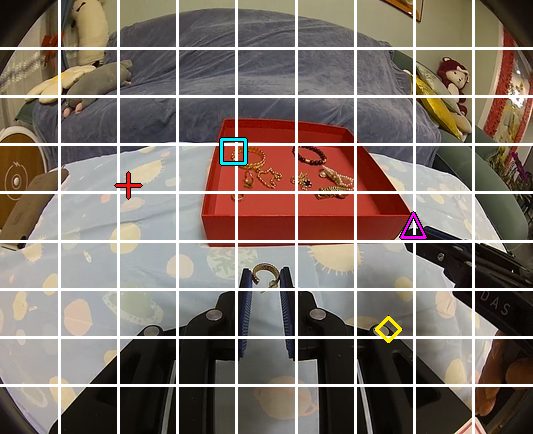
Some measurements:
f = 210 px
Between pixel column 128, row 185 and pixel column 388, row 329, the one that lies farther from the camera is pixel column 128, row 185.
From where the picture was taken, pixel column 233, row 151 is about 13.0 inches away.
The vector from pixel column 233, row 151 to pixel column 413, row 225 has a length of 12.6 inches.
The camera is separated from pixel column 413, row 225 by 10.5 inches.
